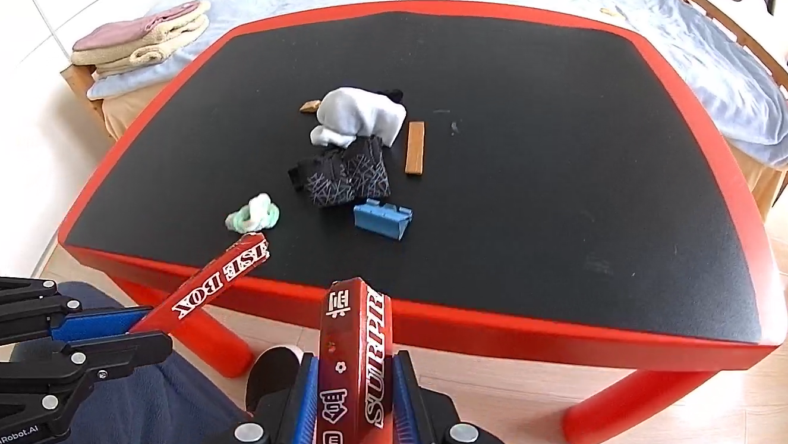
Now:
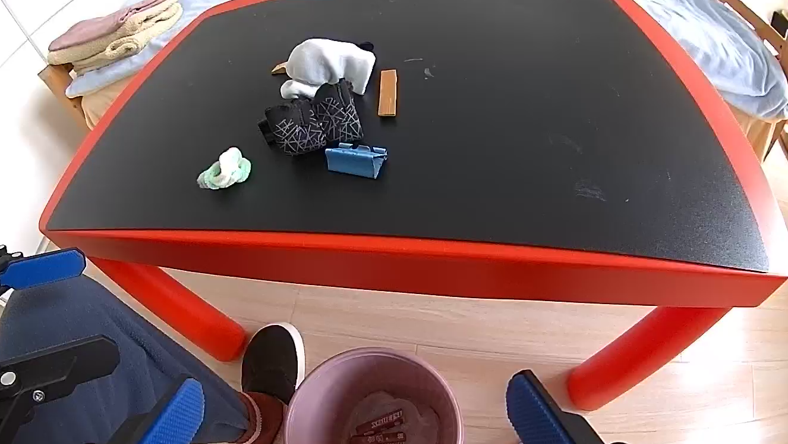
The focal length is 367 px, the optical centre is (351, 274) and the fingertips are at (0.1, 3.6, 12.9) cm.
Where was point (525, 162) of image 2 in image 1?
[541, 232]
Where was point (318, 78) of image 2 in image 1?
[349, 128]
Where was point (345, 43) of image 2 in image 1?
[377, 95]
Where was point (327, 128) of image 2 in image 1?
[356, 185]
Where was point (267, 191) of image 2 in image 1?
[294, 240]
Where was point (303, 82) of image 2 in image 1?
[334, 130]
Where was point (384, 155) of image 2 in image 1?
[410, 216]
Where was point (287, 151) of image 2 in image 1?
[316, 203]
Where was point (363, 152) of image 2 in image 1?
[390, 212]
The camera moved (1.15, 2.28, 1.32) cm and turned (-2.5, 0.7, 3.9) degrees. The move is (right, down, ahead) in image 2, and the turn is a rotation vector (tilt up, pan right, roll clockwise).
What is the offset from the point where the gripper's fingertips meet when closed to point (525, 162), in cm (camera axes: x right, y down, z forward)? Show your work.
Same point in image 1: (541, 232)
Lens distortion: too large to triangulate
Depth by eye ≈ 19.1 cm
Right of the camera ≈ 10.2 cm
Down from the camera ≈ -6.6 cm
From the fingertips = (right, down, depth) - fingertips = (10.2, -6.6, 19.1) - (0.1, 3.6, 12.9) = (10.1, -10.2, 6.2) cm
Is that point where the fingertips would close? no
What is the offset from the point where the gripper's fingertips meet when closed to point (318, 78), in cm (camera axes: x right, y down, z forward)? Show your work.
Same point in image 1: (349, 128)
Lens distortion: too large to triangulate
Depth by eye ≈ 23.5 cm
Right of the camera ≈ -2.3 cm
Down from the camera ≈ -14.0 cm
From the fingertips = (right, down, depth) - fingertips = (-2.3, -14.0, 23.5) - (0.1, 3.6, 12.9) = (-2.4, -17.6, 10.6) cm
Is that point where the fingertips would close? no
